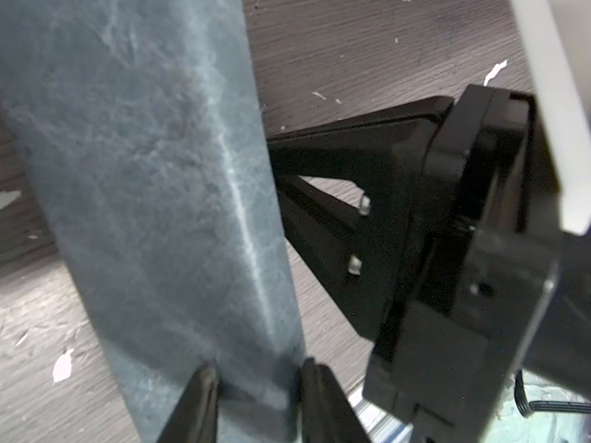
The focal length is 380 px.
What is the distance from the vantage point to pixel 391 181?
9.6cm

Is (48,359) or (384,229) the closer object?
(384,229)

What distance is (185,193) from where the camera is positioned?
72mm

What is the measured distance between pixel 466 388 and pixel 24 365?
0.134 metres

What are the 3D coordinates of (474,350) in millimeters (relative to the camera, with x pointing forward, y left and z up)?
(78, -33, -22)

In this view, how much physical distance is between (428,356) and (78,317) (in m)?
0.115

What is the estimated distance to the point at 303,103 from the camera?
0.173 meters

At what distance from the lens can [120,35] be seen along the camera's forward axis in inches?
2.38

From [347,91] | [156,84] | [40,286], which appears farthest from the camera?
[347,91]

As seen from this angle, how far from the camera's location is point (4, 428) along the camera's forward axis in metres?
0.126

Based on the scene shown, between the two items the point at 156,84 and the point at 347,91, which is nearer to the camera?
the point at 156,84

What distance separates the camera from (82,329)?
0.134 metres

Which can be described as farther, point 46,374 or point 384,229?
point 46,374

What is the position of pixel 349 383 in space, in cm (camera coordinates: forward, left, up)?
(25.4, -3.2, -9.3)

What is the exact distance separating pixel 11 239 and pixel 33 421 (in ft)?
0.210

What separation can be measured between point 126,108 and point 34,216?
0.239 ft

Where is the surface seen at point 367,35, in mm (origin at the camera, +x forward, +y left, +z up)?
(189, -36, 90)

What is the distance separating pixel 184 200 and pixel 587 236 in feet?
0.272

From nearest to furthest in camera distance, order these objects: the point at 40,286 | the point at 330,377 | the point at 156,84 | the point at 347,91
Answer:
the point at 156,84 < the point at 330,377 < the point at 40,286 < the point at 347,91

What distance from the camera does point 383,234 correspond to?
104 millimetres

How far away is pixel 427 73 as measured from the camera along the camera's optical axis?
0.228 meters

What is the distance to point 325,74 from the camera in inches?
6.99
